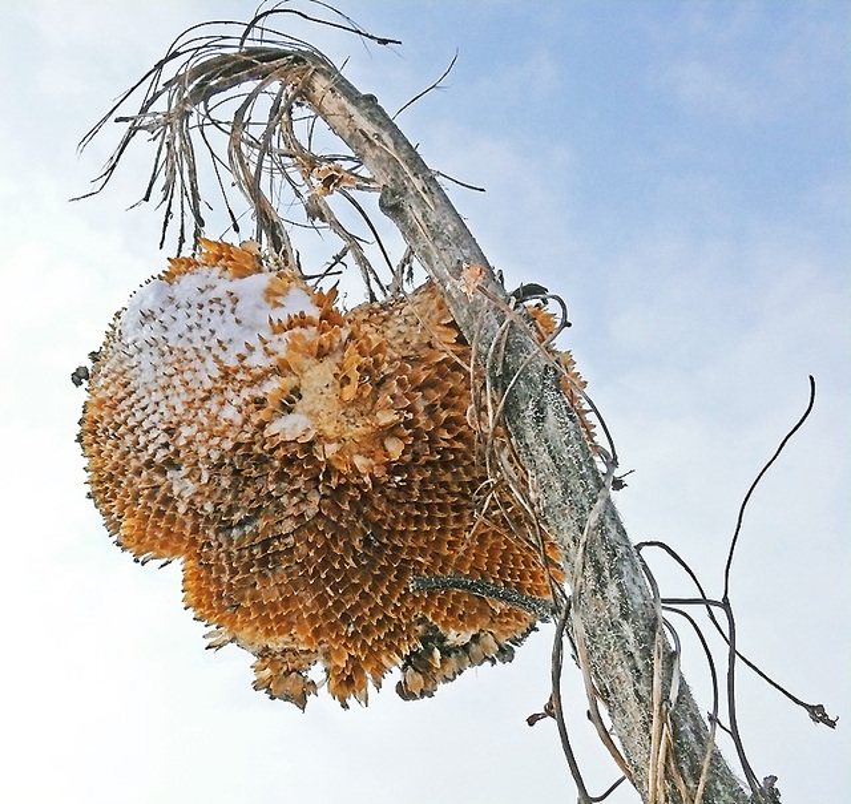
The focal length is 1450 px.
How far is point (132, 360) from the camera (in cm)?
58.8
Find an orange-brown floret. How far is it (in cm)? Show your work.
Location: (305, 476)
Edge pixels: (133, 297), (484, 659)
Span in pixels = √((484 - 133)² + (659 - 297)²) = 504 px
Physical span ≈ 20.0 cm
Distance from the camera = focal length × physical span / span in pixels = 1450 × 20.0 / 504 = 57.5 cm
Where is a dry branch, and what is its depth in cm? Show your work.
Location: (503, 360)
Edge pixels: (237, 41), (747, 796)
Span in pixels = √((747 - 237)² + (796 - 41)²) = 911 px
Physical span ≈ 36.1 cm
Distance from the camera = focal length × physical span / span in pixels = 1450 × 36.1 / 911 = 57.5 cm
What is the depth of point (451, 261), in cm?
59.5
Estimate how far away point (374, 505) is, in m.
0.558
